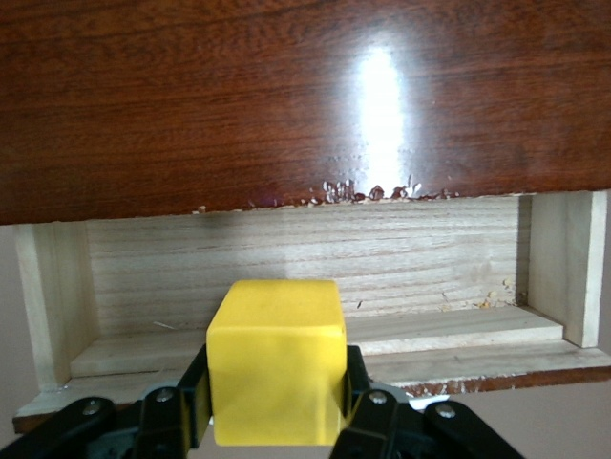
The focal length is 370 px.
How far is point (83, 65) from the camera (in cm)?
14.9
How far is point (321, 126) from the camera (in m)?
0.16
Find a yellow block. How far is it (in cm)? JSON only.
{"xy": [277, 332], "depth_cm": 13.0}
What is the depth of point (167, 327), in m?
0.25
